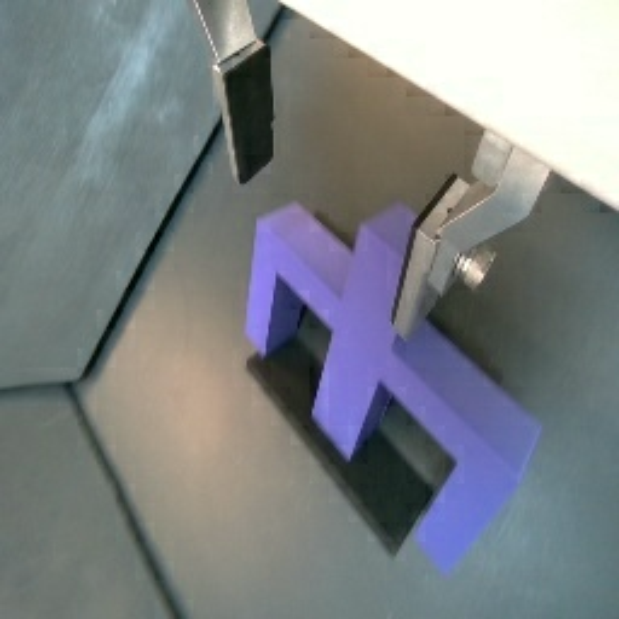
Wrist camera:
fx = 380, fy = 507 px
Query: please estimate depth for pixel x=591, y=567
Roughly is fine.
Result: That's 7 inches.
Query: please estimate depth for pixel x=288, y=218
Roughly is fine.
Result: That's 9 inches.
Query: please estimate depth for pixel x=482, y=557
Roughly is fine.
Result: That's 8 inches.
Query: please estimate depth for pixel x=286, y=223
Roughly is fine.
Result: That's 8 inches.
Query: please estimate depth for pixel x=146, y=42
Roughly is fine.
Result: That's 12 inches.
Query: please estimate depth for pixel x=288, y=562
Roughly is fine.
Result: That's 10 inches.
